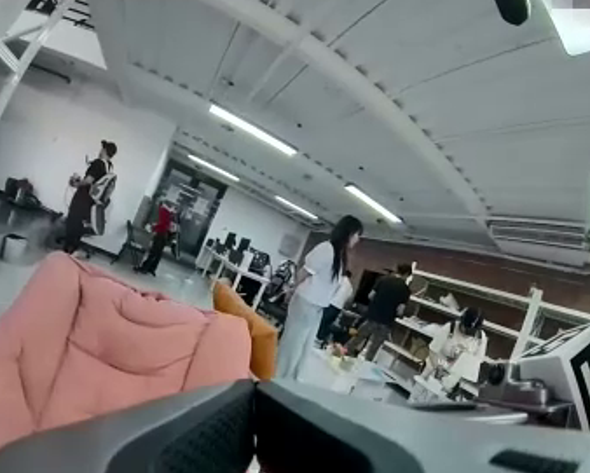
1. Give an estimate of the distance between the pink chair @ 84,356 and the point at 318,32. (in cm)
~252.2 centimeters.
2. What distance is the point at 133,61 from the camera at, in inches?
~115.4 inches.
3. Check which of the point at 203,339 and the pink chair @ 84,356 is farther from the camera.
The point at 203,339.
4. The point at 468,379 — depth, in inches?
~66.9 inches.
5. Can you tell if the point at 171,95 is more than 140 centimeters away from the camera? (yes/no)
Yes.
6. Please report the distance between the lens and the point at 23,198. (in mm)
~2900 millimeters.
